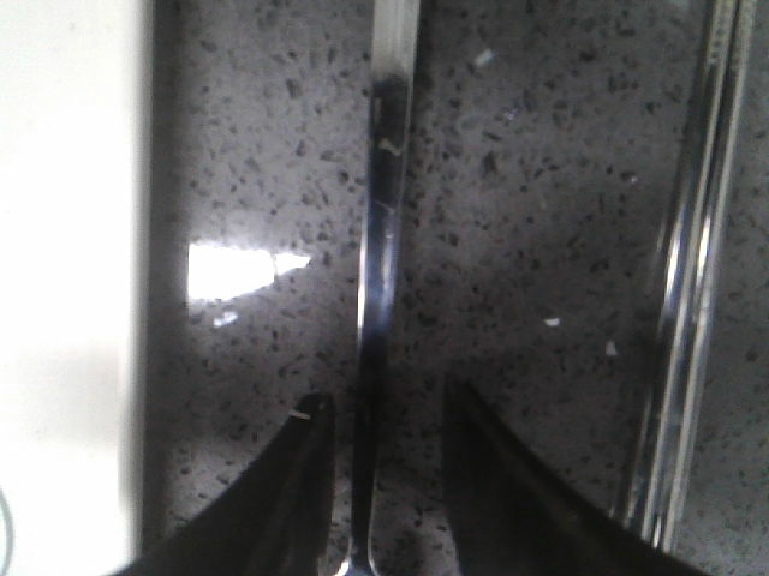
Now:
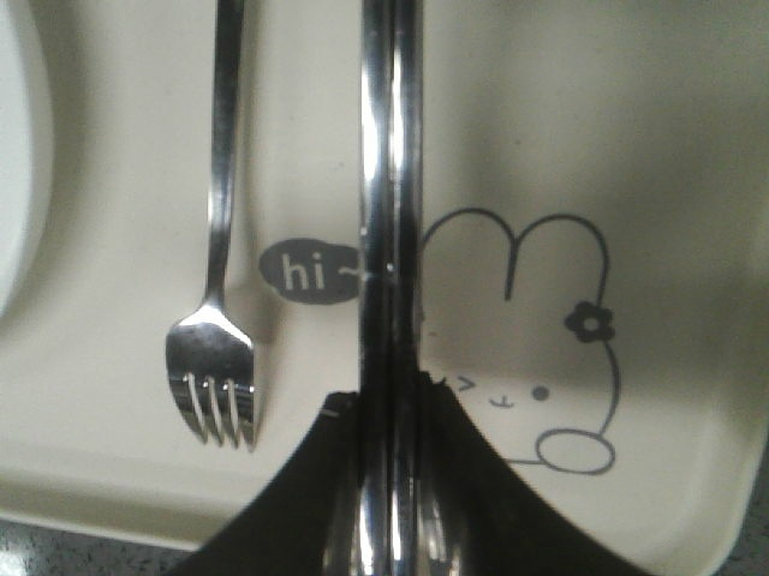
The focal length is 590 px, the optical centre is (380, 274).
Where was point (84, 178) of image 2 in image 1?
out of view
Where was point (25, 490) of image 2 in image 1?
out of view
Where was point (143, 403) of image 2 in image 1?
out of view
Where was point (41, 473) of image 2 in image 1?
out of view
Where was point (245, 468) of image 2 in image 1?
out of view
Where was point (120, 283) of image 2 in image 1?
out of view
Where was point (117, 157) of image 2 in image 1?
out of view
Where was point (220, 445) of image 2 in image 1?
out of view
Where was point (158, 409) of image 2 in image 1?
out of view
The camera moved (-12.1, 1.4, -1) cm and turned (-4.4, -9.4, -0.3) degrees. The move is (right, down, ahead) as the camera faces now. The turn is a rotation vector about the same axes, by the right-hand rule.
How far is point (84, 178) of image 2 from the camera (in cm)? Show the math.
Same point in image 1: out of view, so can't triangulate
Depth by eye ≈ 16.1 cm
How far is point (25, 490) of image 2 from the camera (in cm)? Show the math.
Same point in image 1: out of view, so can't triangulate
Depth by eye ≈ 19.2 cm
